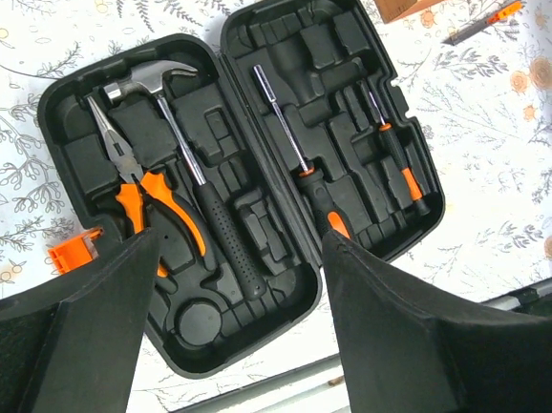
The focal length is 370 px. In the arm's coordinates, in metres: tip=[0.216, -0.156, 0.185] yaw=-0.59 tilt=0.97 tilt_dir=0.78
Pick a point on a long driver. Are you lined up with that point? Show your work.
Long driver: pixel (296, 151)
Where the gripper would land if lowered straight down: (188, 224)
Gap right in the picture ≈ 0.092 m
Gap up in the picture ≈ 0.063 m
Picture right, in the arm's axes = (cos(yaw), sin(yaw)) = (cos(-0.59), sin(-0.59)) = (0.831, -0.556)
Picture up, in the arm's axes = (-sin(yaw), cos(yaw)) = (0.556, 0.831)
Move = gap right · picture right + gap up · picture up = 0.092 · (0.831, -0.556) + 0.063 · (0.556, 0.831) = (0.111, 0.001) m
Goal = tip + move = (0.216, -0.156) + (0.111, 0.001) = (0.327, -0.155) m
Length of the move = √(0.111² + 0.001²) = 0.111 m
Lined up (within 0.02 m)? 0.111 ≥ 0.02, so no
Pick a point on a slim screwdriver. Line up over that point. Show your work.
Slim screwdriver: pixel (399, 165)
Where the gripper would land if lowered straight down: (188, 224)
Gap right in the picture ≈ 0.198 m
Gap up in the picture ≈ 0.054 m
Picture right, in the arm's axes = (cos(yaw), sin(yaw)) = (cos(-0.59), sin(-0.59)) = (0.831, -0.556)
Picture up, in the arm's axes = (-sin(yaw), cos(yaw)) = (0.556, 0.831)
Move = gap right · picture right + gap up · picture up = 0.198 · (0.831, -0.556) + 0.054 · (0.556, 0.831) = (0.195, -0.065) m
Goal = tip + move = (0.216, -0.156) + (0.195, -0.065) = (0.411, -0.221) m
Length of the move = √(0.195² + (-0.065)²) = 0.206 m
Lined up already (within 0.02 m)? 0.206 ≥ 0.02, so no
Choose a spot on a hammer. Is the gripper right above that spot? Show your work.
Hammer: pixel (146, 79)
Where the gripper would land if lowered straight down: (188, 224)
Gap right in the picture ≈ -0.034 m
Gap up in the picture ≈ 0.112 m
Picture right, in the arm's axes = (cos(yaw), sin(yaw)) = (cos(-0.59), sin(-0.59)) = (0.831, -0.556)
Picture up, in the arm's axes = (-sin(yaw), cos(yaw)) = (0.556, 0.831)
Move = gap right · picture right + gap up · picture up = -0.034 · (0.831, -0.556) + 0.112 · (0.556, 0.831) = (0.034, 0.112) m
Goal = tip + move = (0.216, -0.156) + (0.034, 0.112) = (0.250, -0.044) m
Length of the move = √(0.034² + 0.112²) = 0.117 m
Lined up (within 0.02 m)? 0.117 ≥ 0.02, so no
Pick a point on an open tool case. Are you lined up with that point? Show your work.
Open tool case: pixel (323, 59)
Where the gripper would land if lowered straight down: (188, 224)
Gap right in the picture ≈ 0.118 m
Gap up in the picture ≈ 0.146 m
Picture right, in the arm's axes = (cos(yaw), sin(yaw)) = (cos(-0.59), sin(-0.59)) = (0.831, -0.556)
Picture up, in the arm's axes = (-sin(yaw), cos(yaw)) = (0.556, 0.831)
Move = gap right · picture right + gap up · picture up = 0.118 · (0.831, -0.556) + 0.146 · (0.556, 0.831) = (0.179, 0.056) m
Goal = tip + move = (0.216, -0.156) + (0.179, 0.056) = (0.395, -0.100) m
Length of the move = √(0.179² + 0.056²) = 0.188 m
Lined up (within 0.02 m)? 0.188 ≥ 0.02, so no
